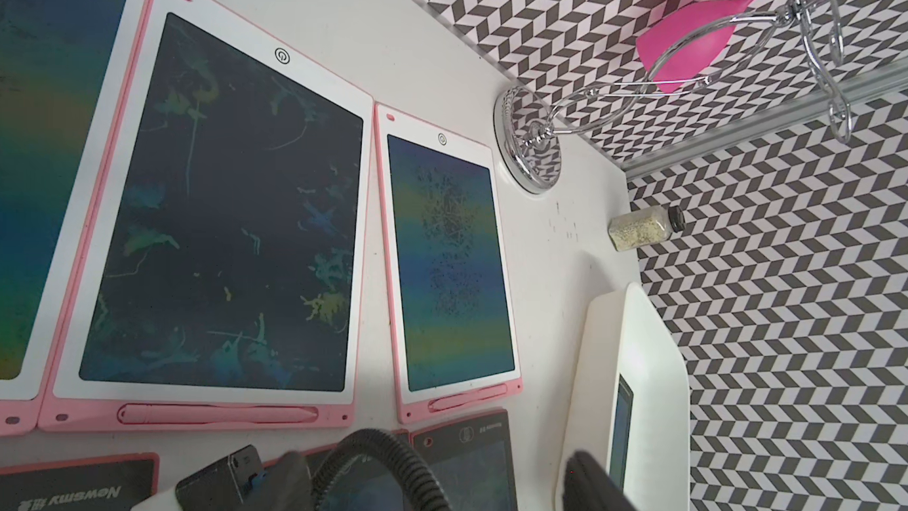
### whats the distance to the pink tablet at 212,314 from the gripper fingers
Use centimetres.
24.0

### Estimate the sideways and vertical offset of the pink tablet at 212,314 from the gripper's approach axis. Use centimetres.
13.3 left, 9.3 down

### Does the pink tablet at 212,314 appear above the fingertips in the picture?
yes

